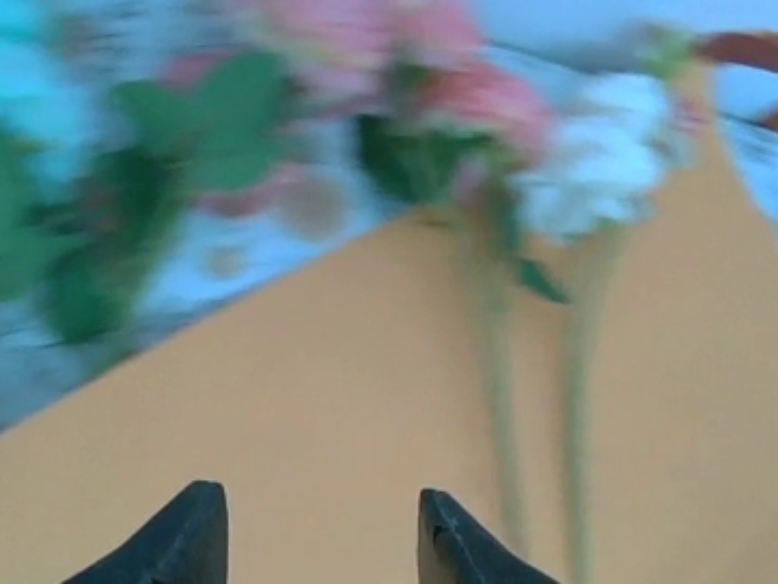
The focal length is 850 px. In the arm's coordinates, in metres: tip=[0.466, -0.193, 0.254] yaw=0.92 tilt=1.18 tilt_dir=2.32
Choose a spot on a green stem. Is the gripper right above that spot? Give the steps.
Green stem: pixel (587, 309)
Going straight down, the gripper lands at: (114, 579)
Error right in the image ~ 0.253 m
Error up in the image ~ 0.158 m
Image right, in the arm's axes = (cos(yaw), sin(yaw)) = (cos(0.92), sin(0.92)) = (0.606, 0.796)
Image up, in the arm's axes = (-sin(yaw), cos(yaw)) = (-0.796, 0.606)
Move = error right * image right + error up * image up = 0.253 * (0.606, 0.796) + 0.158 * (-0.796, 0.606) = (0.028, 0.297) m
Target = tip + move = (0.466, -0.193) + (0.028, 0.297) = (0.494, 0.104) m
Length of the move = sqrt(0.028**2 + 0.297**2) = 0.298 m
Lined up (within 0.02 m)? 0.298 >= 0.02, so no
